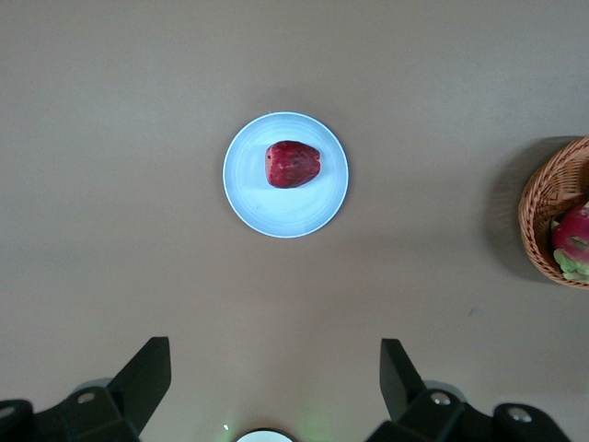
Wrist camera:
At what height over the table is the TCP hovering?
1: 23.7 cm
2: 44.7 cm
2
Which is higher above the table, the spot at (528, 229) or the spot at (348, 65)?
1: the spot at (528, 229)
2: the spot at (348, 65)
1
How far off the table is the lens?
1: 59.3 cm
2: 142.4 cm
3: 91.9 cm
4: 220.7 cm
1
